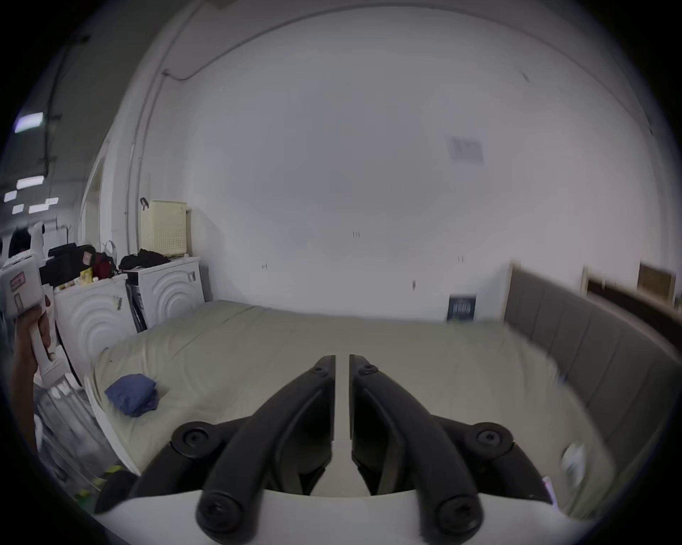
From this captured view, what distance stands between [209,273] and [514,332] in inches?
84.71

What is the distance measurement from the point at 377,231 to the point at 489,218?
0.671 m

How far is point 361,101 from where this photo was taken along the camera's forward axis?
960 mm

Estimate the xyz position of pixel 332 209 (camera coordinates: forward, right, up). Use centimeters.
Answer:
(114.4, -5.0, 36.8)

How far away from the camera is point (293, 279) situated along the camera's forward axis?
128.1 cm

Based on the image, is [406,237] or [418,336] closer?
[418,336]

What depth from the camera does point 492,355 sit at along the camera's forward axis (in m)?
0.615

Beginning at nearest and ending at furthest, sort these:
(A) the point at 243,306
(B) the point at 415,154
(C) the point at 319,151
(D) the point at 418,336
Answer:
(D) the point at 418,336 → (B) the point at 415,154 → (C) the point at 319,151 → (A) the point at 243,306

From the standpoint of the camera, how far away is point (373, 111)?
0.962 metres

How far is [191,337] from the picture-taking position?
0.795 metres

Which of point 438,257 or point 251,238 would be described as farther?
point 251,238

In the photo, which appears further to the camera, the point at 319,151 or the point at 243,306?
the point at 243,306

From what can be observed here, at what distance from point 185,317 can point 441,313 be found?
5.231 feet

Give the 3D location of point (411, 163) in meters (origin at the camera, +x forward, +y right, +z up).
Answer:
(0.984, 0.397, 0.617)

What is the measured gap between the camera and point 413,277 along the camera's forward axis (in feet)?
3.605

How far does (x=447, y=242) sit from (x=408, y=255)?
235 millimetres

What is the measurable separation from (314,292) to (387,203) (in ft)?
2.281

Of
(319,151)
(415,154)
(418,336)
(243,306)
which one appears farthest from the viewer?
(243,306)

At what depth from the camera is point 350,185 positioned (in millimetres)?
1093

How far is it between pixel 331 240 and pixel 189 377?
3.259 feet

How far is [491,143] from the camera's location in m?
0.820

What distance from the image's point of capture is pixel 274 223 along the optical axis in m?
1.251

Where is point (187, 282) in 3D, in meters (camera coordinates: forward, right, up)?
(1.235, -1.161, -0.076)
